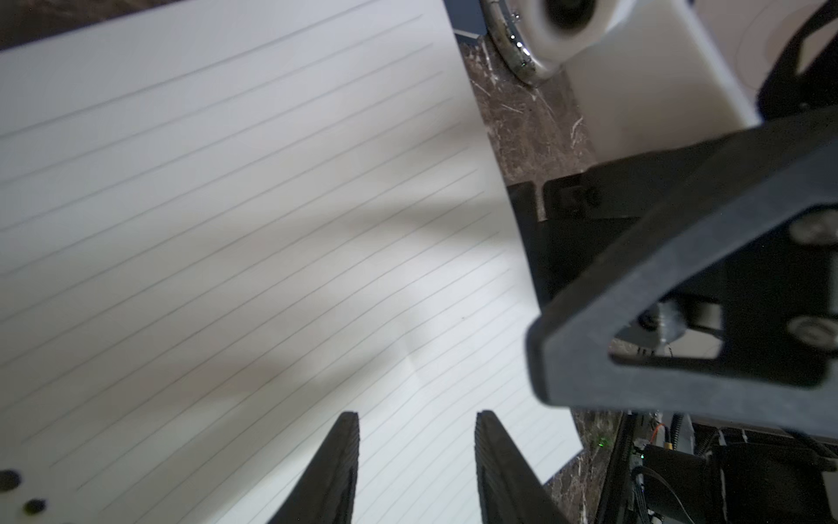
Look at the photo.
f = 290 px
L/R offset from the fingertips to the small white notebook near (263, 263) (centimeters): left: 5.8
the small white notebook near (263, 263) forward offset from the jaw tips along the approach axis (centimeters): 3.7
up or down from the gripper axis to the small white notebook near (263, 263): up
